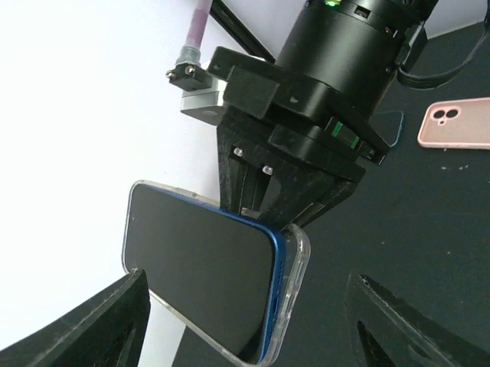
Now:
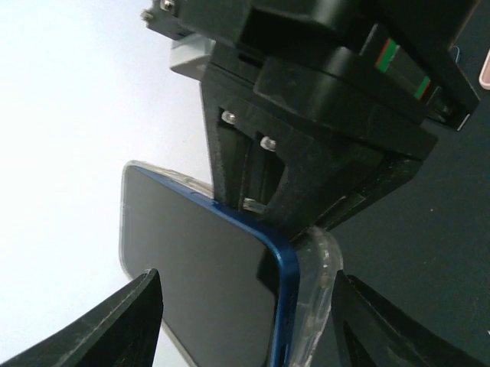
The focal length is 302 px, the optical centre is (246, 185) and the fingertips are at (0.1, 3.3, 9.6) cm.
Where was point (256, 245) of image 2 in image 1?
[257, 234]
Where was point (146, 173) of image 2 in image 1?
[157, 190]
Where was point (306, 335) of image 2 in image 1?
[288, 294]
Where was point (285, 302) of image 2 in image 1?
[279, 268]
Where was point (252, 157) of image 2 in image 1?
[248, 178]
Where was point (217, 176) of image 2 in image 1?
[224, 191]
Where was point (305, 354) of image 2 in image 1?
[288, 307]
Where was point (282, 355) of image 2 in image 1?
[274, 304]
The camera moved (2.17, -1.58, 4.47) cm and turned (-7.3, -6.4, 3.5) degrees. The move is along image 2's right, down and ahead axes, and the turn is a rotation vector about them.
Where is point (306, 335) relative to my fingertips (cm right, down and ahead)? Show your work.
Same point in image 1: (288, 294)
Lens distortion: small
Corrected for the turn = (288, 294) rotated by (7.3, 6.4, -3.5) degrees = (326, 250)
Disparity in y = 250 − 335 = -85 px
Pixels from centre = 250 − 185 = 65 px
Depth = (focal length × move down − pixels from centre × move ahead) ÷ disparity = (302 × (-1.58) − 65 × 4.47) ÷ (-85) = (-477.16 − 290.55) ÷ (-85) = -767.71 ÷ (-85) = 9.0 cm
Right of the camera = (x − centre x) × depth ÷ focal length = (306 − 246) × 9.0 ÷ 302 = 1.8 cm
Down from the camera = (y − centre y) × depth ÷ focal length = (335 − 185) × 9.0 ÷ 302 = 4.5 cm
Offset = (right, down, depth) − fingertips = (1.8, 4.5, 9.0) − (0.1, 3.3, 9.6) = (1.7, 1.2, -0.6) cm
Between the fingers? yes
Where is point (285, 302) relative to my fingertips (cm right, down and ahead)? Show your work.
Same point in image 1: (279, 268)
Lens distortion: small
Corrected for the turn = (279, 268) rotated by (7.3, 6.4, -3.5) degrees = (316, 226)
Disparity in y = 226 − 302 = -76 px
Pixels from centre = 226 − 185 = 41 px
Depth = (focal length × move down − pixels from centre × move ahead) ÷ disparity = (302 × (-1.58) − 41 × 4.47) ÷ (-76) = (-477.16 − 183.27) ÷ (-76) = -660.43 ÷ (-76) = 8.7 cm
Right of the camera = (x − centre x) × depth ÷ focal length = (285 − 246) × 8.7 ÷ 302 = 1.1 cm
Down from the camera = (y − centre y) × depth ÷ focal length = (302 − 185) × 8.7 ÷ 302 = 3.4 cm
Offset = (right, down, depth) − fingertips = (1.1, 3.4, 8.7) − (0.1, 3.3, 9.6) = (1.0, 0.1, -0.9) cm
Between the fingers? yes
